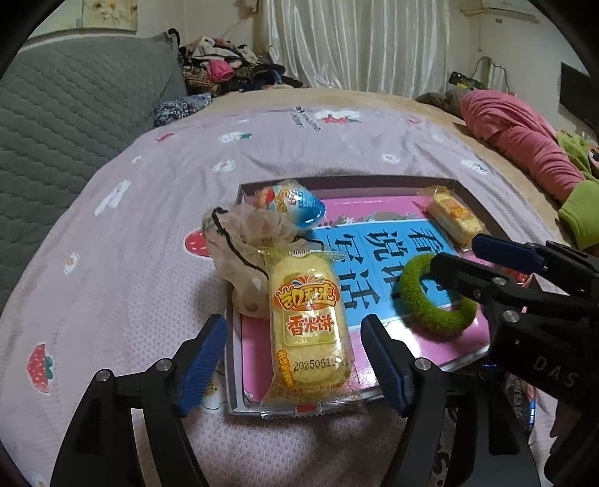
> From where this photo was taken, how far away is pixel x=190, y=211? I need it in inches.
10.2 inches or so.
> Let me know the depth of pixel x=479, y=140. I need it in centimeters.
About 57.0 centimeters.
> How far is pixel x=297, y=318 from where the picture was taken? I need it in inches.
Pixel x=297, y=318 sits about 4.5 inches away.
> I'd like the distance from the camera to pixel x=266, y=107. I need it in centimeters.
About 69.5 centimeters.
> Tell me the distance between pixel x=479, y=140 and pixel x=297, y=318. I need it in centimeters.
Roughly 93.5 centimeters in a straight line.
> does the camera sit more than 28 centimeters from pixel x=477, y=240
no
